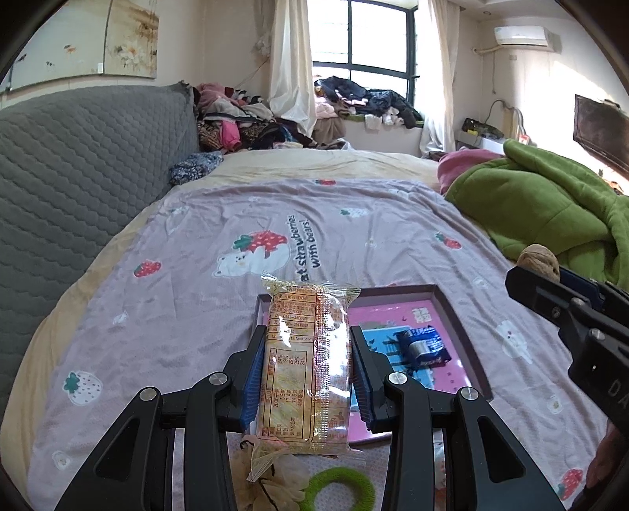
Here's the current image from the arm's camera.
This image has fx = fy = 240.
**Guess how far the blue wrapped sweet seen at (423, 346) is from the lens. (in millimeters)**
roughly 287 mm

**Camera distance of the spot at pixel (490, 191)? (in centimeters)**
roughly 55.2 cm

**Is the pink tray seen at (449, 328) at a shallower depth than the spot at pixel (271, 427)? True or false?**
false

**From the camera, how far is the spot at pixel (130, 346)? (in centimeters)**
roughly 29.1 cm

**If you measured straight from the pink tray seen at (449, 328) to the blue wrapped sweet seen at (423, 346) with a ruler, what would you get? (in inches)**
roughly 3.2 in

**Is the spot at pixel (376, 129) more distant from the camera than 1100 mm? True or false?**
true

